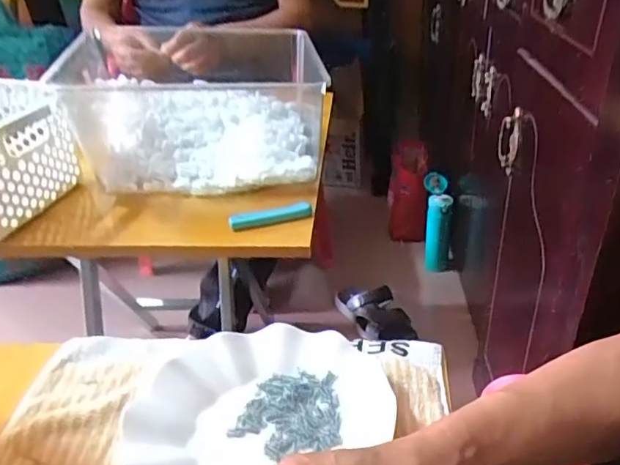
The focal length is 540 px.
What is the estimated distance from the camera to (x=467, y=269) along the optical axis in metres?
1.48

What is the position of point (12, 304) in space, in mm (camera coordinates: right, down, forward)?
(-743, 208, 1602)

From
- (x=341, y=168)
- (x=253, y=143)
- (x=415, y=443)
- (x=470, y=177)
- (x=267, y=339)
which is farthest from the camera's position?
(x=341, y=168)

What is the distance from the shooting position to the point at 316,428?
39.2 cm

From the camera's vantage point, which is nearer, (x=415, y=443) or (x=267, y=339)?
(x=415, y=443)

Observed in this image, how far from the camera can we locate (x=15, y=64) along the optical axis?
1392mm

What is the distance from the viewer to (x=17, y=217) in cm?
68.8

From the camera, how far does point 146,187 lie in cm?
74.7

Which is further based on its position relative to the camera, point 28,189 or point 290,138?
point 290,138

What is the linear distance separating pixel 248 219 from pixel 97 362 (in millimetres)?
252

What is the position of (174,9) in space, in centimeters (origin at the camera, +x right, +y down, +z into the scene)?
(-28.1, -48.8, 143.4)

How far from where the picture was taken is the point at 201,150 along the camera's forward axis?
83.0 centimetres

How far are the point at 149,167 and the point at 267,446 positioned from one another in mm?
504

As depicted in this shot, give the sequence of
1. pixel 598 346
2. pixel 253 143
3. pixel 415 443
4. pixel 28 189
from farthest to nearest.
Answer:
pixel 253 143 → pixel 28 189 → pixel 598 346 → pixel 415 443

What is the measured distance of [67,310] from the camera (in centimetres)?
164.9

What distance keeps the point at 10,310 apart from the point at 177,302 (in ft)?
1.94

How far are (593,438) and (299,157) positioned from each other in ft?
1.85

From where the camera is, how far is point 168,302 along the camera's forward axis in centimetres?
127.8

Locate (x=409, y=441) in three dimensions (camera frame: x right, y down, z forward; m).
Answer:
(0.054, 0.116, 0.280)

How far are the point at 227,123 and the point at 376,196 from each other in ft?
3.84

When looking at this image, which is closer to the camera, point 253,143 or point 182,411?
point 182,411

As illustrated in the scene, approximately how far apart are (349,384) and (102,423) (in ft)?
0.60

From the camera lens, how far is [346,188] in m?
1.96
